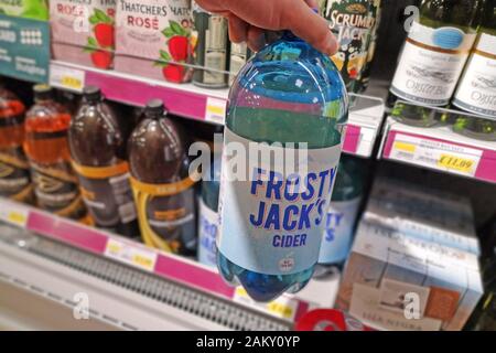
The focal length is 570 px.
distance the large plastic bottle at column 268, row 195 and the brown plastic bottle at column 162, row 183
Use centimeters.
35.3 cm
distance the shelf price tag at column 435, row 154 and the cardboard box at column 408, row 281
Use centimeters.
22.0 cm
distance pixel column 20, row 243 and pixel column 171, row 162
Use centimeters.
49.6 cm
